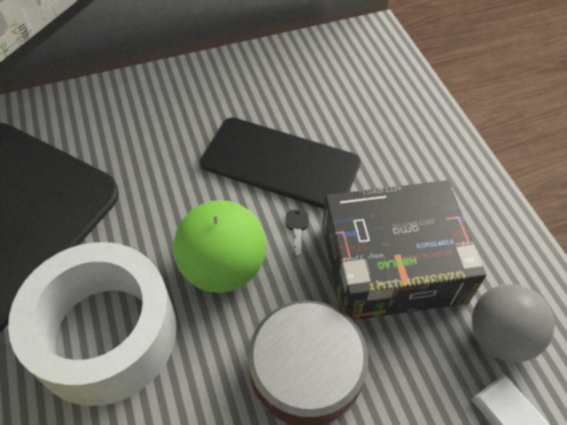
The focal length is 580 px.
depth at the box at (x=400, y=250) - 17.1 in.
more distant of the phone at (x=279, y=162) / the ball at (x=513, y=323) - The phone.
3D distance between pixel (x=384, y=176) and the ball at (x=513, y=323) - 7.4 in.
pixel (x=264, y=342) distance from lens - 16.0 in.
